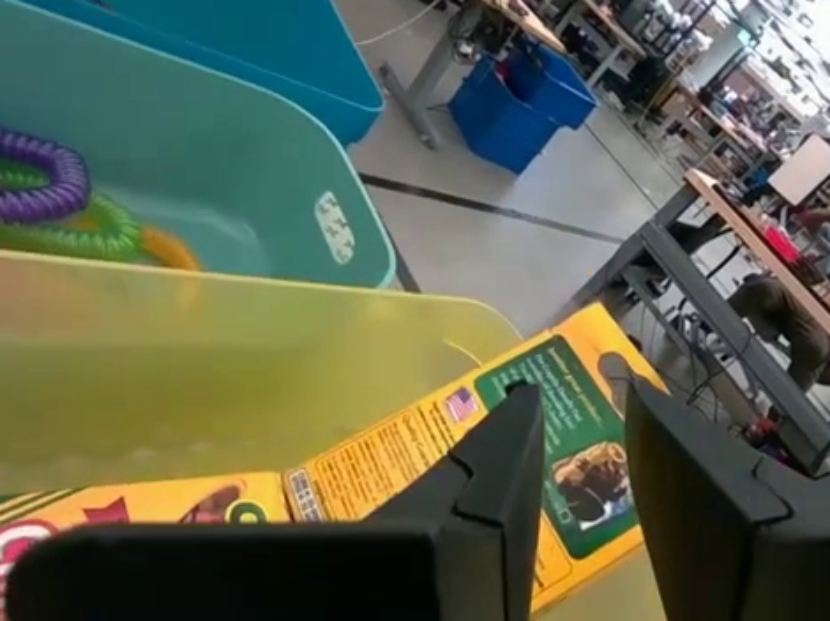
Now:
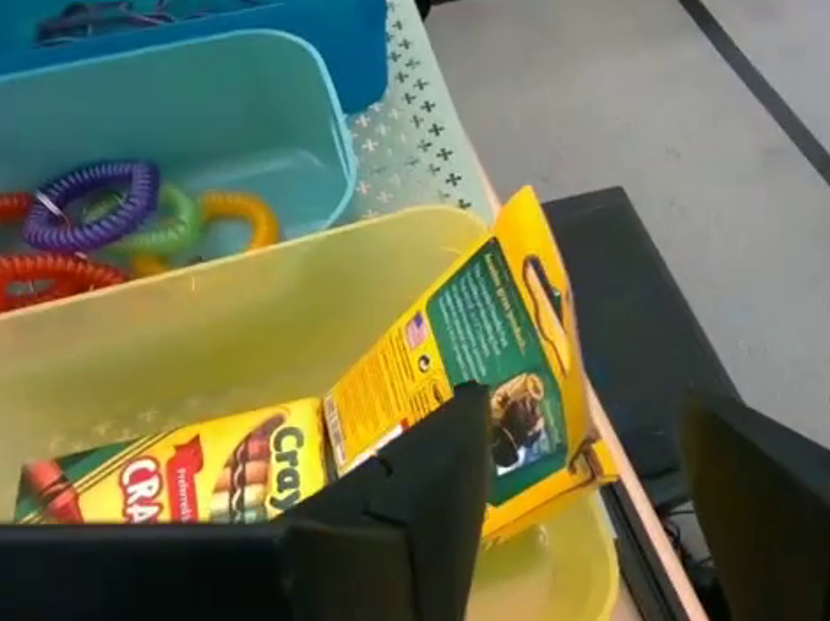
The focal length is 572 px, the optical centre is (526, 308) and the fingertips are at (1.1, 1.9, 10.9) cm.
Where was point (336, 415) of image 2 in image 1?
[312, 493]
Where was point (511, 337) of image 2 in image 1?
[585, 414]
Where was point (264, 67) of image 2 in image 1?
[261, 131]
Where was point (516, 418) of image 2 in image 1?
[598, 478]
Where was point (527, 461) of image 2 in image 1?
[614, 513]
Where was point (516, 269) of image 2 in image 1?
[589, 361]
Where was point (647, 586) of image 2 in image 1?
out of view
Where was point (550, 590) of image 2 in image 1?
out of view
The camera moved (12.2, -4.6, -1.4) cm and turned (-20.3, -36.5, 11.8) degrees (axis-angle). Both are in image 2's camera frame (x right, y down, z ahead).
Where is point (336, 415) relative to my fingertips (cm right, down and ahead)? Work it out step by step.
In image 1: (312, 493)
Lens distortion: small
Without the rotation = (312, 493) rotated by (20.3, 36.5, -11.8) degrees = (712, 277)
Parallax in x = 712 - 336 = 376 px
Pixels from centre = 712 - 526 = 186 px
Depth = (focal length × move right - pixels from centre × move ahead) / parallax = (572 × 12.2 - 186 × (-1.4)) / 376 = (6978.4 - (-260.4)) / 376 = 7238.8 / 376 = 19.3 cm
Right of the camera = (x - centre x) × depth / focal length = (336 - 526) × 19.3 / 572 = -6.4 cm
Down from the camera = (y - centre y) × depth / focal length = (415 - 308) × 19.3 / 572 = 3.6 cm
From the fingertips = (right, down, depth) - fingertips = (-6.4, 3.6, 19.3) - (1.1, 1.9, 10.9) = (-7.5, 1.7, 8.4) cm
Between the fingers? no
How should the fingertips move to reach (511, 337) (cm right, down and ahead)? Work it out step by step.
In image 1: (585, 414)
Lens distortion: small
Without the rotation = (585, 414) rotated by (20.3, 36.5, -11.8) degrees = (1057, 135)
Parallax in x = 1057 - 511 = 546 px
Pixels from centre = 1057 - 526 = 531 px
Depth = (focal length × move right - pixels from centre × move ahead) / parallax = (572 × 12.2 - 531 × (-1.4)) / 546 = (6978.4 - (-743.4)) / 546 = 7721.8 / 546 = 14.1 cm
Right of the camera = (x - centre x) × depth / focal length = (511 - 526) × 14.1 / 572 = -0.4 cm
Down from the camera = (y - centre y) × depth / focal length = (337 - 308) × 14.1 / 572 = 0.7 cm
From the fingertips = (right, down, depth) - fingertips = (-0.4, 0.7, 14.1) - (1.1, 1.9, 10.9) = (-1.5, -1.2, 3.2) cm
Between the fingers? no
